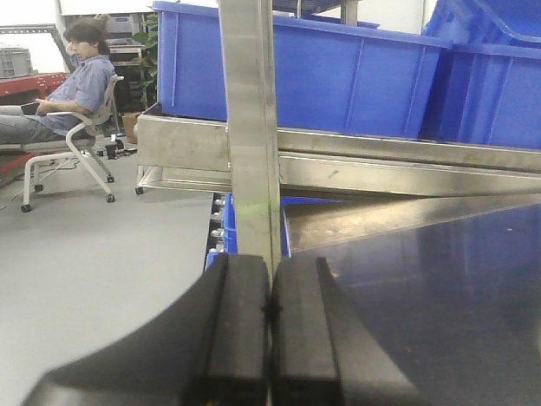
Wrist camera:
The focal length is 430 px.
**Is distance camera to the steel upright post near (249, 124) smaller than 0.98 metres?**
Yes.

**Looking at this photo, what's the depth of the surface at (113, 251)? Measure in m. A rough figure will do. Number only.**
2.19

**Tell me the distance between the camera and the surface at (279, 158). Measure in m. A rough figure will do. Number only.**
0.57

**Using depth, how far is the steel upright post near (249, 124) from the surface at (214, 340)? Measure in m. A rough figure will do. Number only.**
0.48

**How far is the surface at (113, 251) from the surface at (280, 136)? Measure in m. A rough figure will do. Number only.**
1.81

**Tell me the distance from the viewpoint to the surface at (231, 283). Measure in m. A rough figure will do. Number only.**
0.10

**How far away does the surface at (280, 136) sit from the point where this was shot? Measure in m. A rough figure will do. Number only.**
0.61

